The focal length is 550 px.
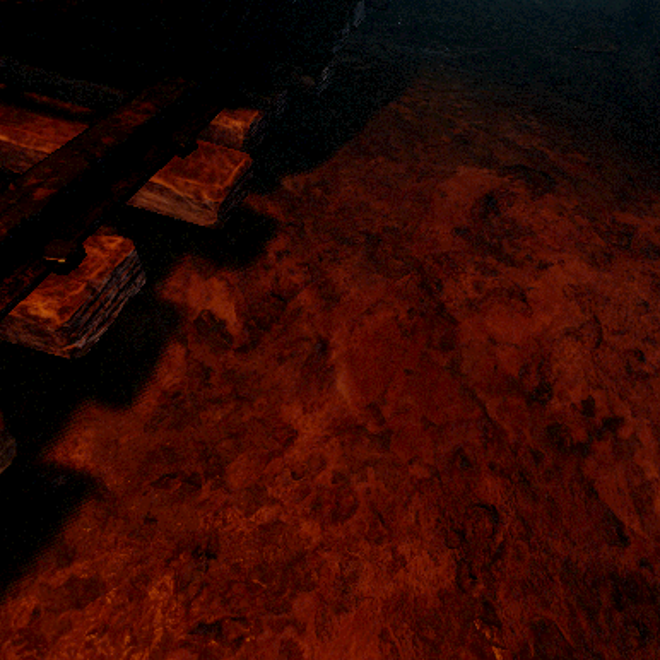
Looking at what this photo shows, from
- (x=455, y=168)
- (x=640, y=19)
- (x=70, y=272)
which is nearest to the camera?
(x=70, y=272)

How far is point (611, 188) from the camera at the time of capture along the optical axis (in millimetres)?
1816

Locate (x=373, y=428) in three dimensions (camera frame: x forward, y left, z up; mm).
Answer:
(1214, -101, -210)

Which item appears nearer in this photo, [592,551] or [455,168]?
[592,551]

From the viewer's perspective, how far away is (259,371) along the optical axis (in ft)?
4.35

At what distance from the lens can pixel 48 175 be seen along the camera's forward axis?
104 centimetres

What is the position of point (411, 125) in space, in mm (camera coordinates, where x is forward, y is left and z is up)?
(2060, -322, 804)

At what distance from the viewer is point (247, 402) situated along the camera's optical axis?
1.26 metres

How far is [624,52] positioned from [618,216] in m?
2.74

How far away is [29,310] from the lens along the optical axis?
96 cm

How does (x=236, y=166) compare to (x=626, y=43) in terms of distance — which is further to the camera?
(x=626, y=43)

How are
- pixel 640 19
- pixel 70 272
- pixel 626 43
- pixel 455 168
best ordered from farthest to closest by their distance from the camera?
pixel 640 19 → pixel 626 43 → pixel 455 168 → pixel 70 272

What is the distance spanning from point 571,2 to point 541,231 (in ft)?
14.3

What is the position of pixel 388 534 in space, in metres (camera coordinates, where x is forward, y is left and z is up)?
(1.05, -0.11, -0.37)

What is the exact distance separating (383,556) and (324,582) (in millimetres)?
113

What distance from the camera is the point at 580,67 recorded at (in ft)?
10.4

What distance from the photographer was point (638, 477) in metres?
1.23

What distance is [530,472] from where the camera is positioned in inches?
46.3

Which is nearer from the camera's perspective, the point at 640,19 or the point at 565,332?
the point at 565,332

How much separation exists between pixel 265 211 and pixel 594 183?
3.78 feet

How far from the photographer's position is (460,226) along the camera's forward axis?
64.4 inches

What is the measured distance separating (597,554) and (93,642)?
91 cm

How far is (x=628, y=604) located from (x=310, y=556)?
61cm
